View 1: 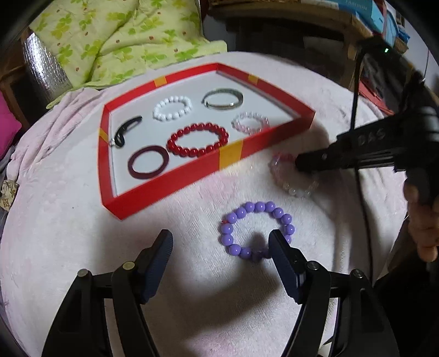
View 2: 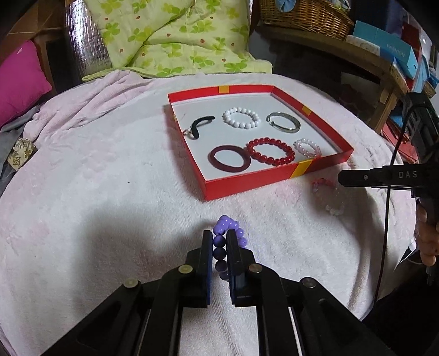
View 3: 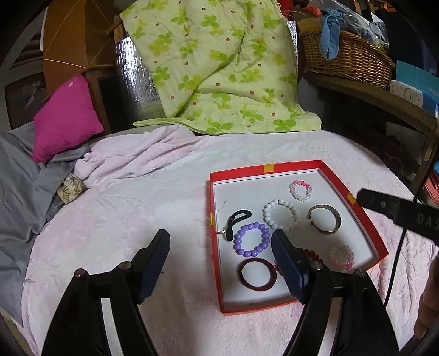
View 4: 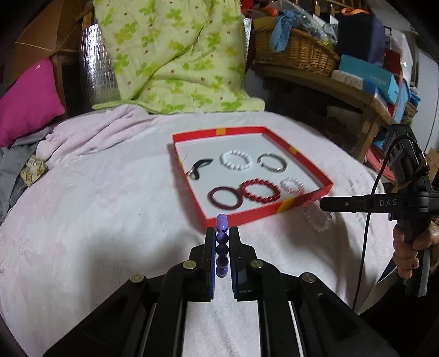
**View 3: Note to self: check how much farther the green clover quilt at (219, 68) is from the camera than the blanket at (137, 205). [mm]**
about 346 mm

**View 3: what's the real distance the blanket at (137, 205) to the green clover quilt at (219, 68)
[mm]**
about 741 mm

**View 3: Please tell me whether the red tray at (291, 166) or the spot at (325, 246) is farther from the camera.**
the red tray at (291, 166)

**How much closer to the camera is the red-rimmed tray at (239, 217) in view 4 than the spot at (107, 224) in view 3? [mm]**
87 mm

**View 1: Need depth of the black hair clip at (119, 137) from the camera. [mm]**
about 202 mm

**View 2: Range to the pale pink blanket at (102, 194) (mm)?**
about 193 mm

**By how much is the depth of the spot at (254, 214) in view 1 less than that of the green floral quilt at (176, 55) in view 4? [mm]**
513 mm

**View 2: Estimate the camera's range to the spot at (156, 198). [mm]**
about 193 mm

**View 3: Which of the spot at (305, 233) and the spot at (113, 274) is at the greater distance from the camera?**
the spot at (305, 233)

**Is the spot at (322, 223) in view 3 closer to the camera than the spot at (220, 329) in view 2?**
no

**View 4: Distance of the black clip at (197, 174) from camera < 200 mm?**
no

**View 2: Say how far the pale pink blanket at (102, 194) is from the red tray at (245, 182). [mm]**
about 182 mm

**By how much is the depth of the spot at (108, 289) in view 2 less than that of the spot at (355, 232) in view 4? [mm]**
109 mm

